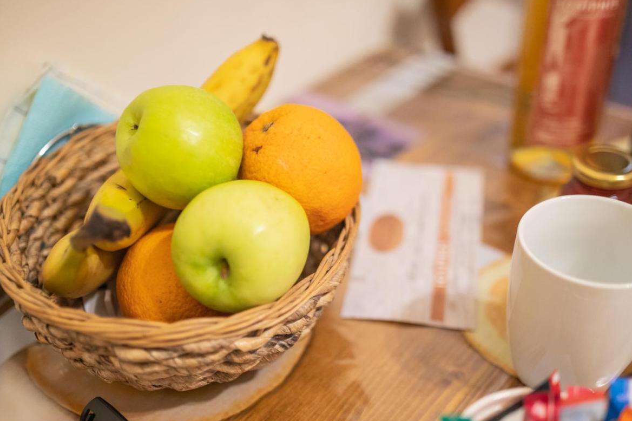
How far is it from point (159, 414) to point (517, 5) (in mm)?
1230

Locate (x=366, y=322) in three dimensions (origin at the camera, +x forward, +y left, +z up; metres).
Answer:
(0.52, -0.05, -0.11)

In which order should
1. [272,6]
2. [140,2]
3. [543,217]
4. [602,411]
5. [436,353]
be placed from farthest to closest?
[272,6] → [140,2] → [436,353] → [543,217] → [602,411]

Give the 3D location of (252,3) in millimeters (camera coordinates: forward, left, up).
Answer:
(779, 89, 293)

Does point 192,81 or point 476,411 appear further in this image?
point 192,81

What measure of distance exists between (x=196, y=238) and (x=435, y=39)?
1.00m

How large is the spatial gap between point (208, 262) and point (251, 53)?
9.8 inches

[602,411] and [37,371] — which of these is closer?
[602,411]

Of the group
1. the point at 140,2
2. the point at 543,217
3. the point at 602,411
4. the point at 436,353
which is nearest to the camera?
the point at 602,411

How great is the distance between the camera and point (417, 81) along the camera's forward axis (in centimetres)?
92

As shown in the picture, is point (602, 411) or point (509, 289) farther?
point (509, 289)

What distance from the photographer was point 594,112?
66 cm

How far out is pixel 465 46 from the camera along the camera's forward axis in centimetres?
131

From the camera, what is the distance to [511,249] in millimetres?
593

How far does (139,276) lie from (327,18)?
0.63 m

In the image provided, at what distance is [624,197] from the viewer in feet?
1.57

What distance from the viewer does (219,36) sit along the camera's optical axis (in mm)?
755

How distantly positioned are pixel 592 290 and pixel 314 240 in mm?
253

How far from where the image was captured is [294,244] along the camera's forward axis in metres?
0.39

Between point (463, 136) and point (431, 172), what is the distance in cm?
11

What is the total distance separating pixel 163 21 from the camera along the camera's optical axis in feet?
2.22

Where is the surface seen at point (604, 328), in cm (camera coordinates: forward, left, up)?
(36, -19, -8)

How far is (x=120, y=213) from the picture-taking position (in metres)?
0.41
